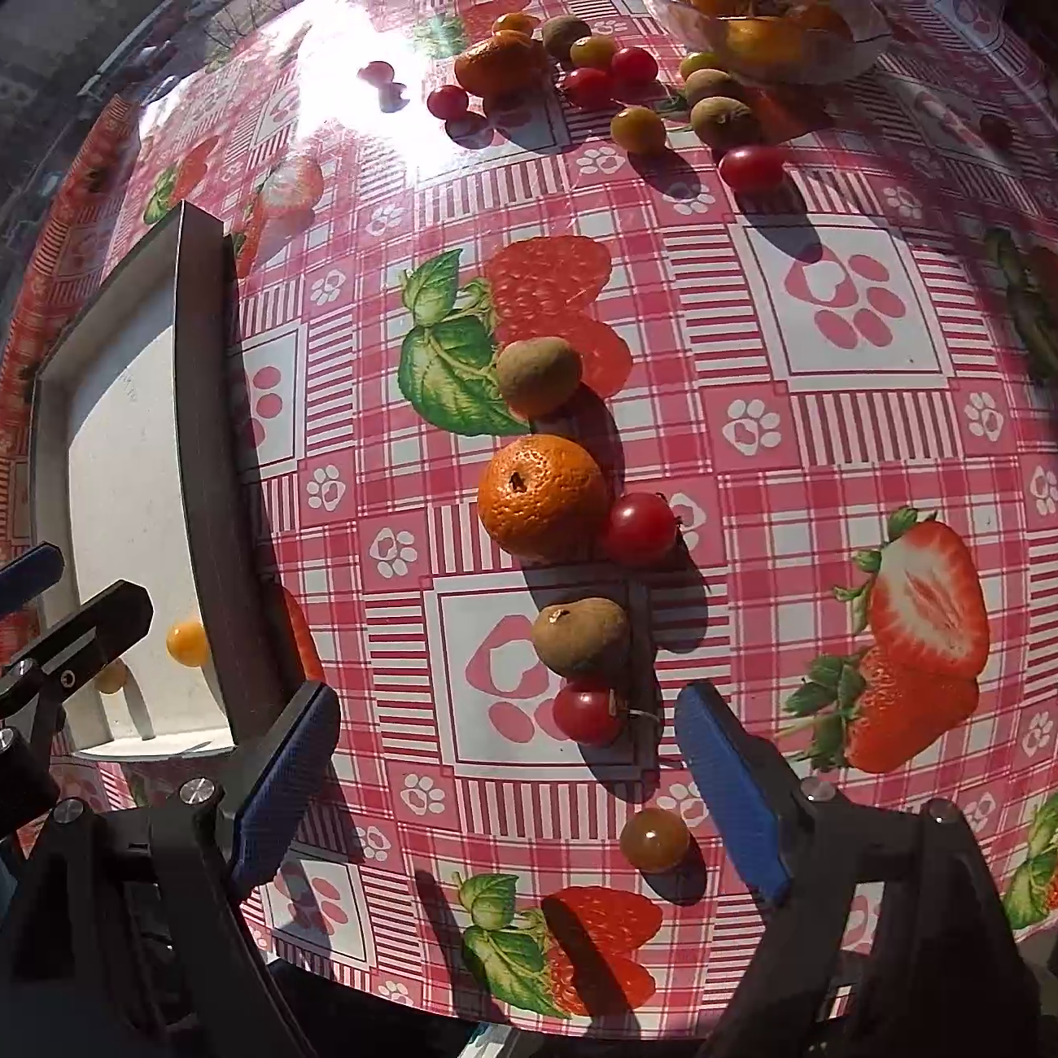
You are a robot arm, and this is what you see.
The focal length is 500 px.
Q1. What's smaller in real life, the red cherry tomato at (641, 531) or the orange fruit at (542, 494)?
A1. red cherry tomato

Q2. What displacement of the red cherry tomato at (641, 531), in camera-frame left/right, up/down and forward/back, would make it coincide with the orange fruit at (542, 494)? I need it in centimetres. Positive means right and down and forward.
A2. [-2.8, -0.9, -0.4]

